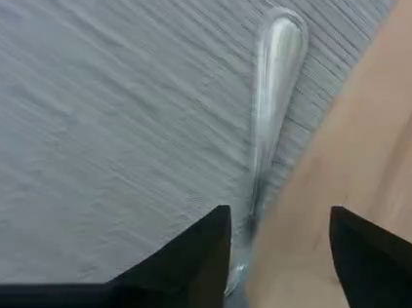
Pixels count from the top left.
Q: If the gripper were to line up with the placemat at (83, 132), would it shift left or right? Tell me briefly.
A: Hmm, left.
Q: What's the depth to the silver utensil at (268, 112)? Answer in a sentence.
A: It's 13.5 cm away.
Q: Tell me the horizontal and vertical moves to align the end effector with the silver utensil at (268, 112). Reply in plain English.
A: 0.3 cm to the left and 3.0 cm up to line up with the silver utensil at (268, 112).
Q: Need depth of the placemat at (83, 132) from the camera. Tell me briefly.
A: Around 11.4 cm.
Q: To have my jaws aim straight at the placemat at (83, 132), which way in my camera view: up or down? Answer in a sentence.
A: I'd say up.
